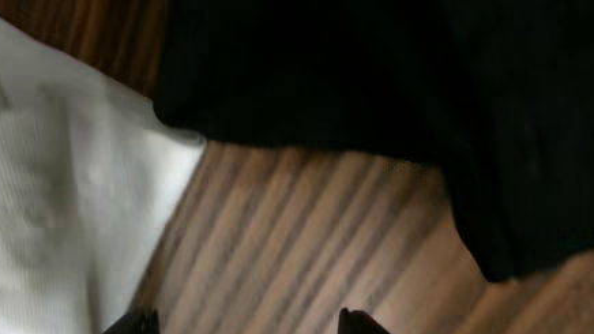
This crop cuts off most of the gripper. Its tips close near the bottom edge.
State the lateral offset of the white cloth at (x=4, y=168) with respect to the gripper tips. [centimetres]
Probably 7.0 cm left.
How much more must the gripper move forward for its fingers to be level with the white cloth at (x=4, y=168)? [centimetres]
4.2 cm or so.
